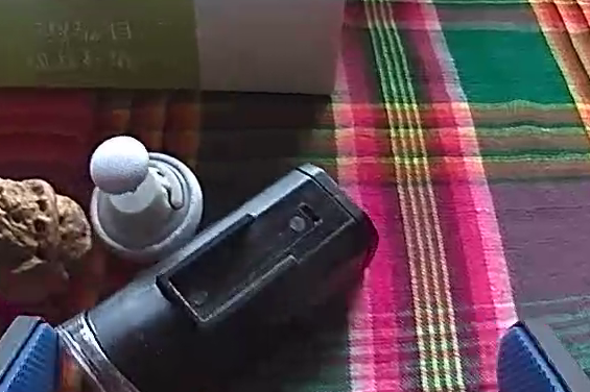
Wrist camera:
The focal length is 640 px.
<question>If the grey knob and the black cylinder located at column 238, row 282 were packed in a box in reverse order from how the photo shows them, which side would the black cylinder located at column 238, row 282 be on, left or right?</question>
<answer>left</answer>
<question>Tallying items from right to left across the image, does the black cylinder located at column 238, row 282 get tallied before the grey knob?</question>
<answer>yes</answer>
